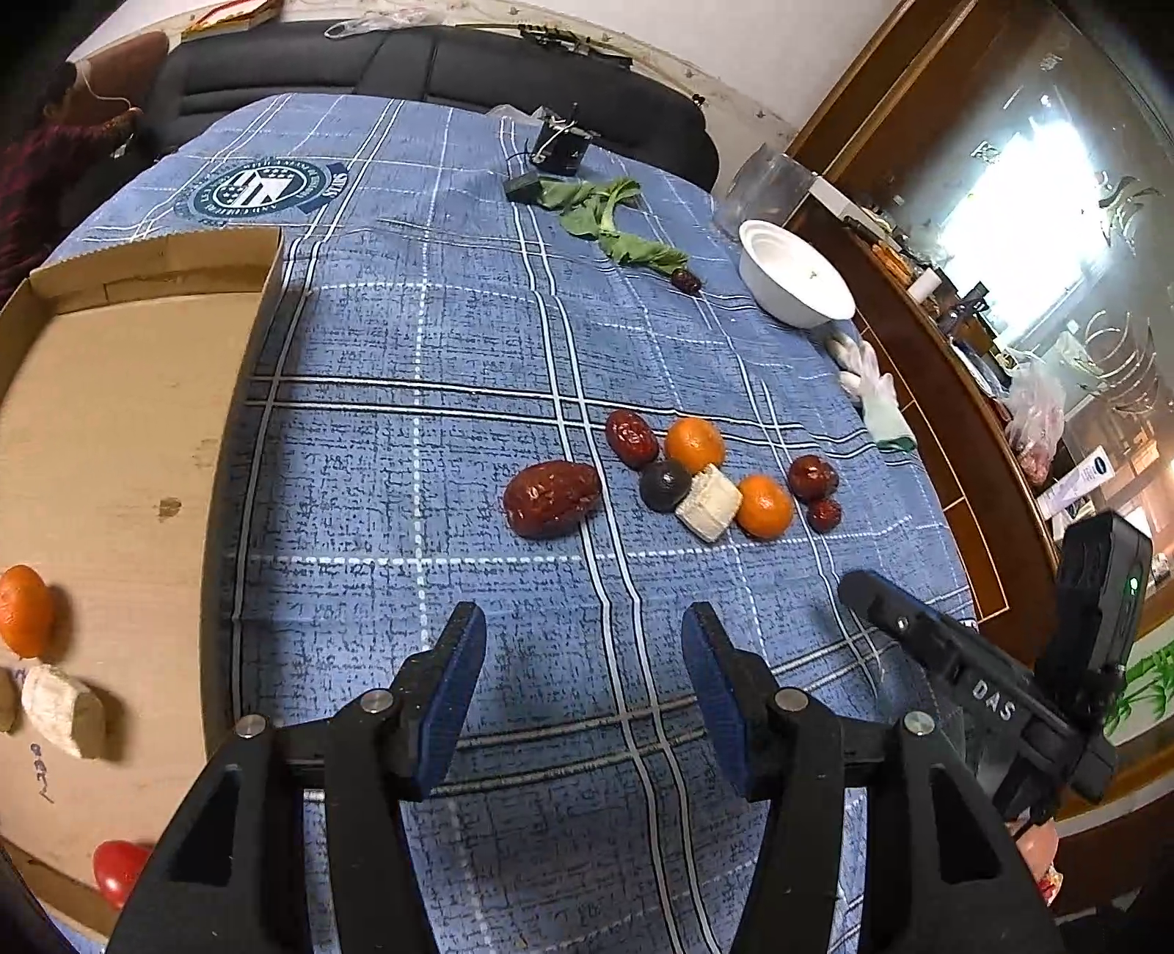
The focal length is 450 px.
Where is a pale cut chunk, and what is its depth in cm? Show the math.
Position in the image: (709, 501)
Edge pixels: (687, 529), (730, 481)
Apparent size = sqrt((730 - 687)^2 + (529 - 481)^2) = 64 px
Actual size: about 3.1 cm
Depth = focal length * actual size / apparent size = 450 * 3.1 / 64 = 21.8 cm
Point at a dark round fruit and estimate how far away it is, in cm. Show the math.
Position in the image: (664, 485)
Edge pixels: (645, 504), (681, 465)
Apparent size = sqrt((681 - 645)^2 + (504 - 465)^2) = 53 px
Actual size: about 2.6 cm
Depth = focal length * actual size / apparent size = 450 * 2.6 / 53 = 22.1 cm
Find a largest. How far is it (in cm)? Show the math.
Position in the image: (552, 497)
Edge pixels: (543, 461), (561, 536)
Apparent size = sqrt((561 - 543)^2 + (536 - 461)^2) = 77 px
Actual size: about 3.1 cm
Depth = focal length * actual size / apparent size = 450 * 3.1 / 77 = 18.1 cm
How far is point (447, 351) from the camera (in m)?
0.219
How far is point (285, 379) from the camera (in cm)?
17.1
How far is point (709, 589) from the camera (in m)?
0.206
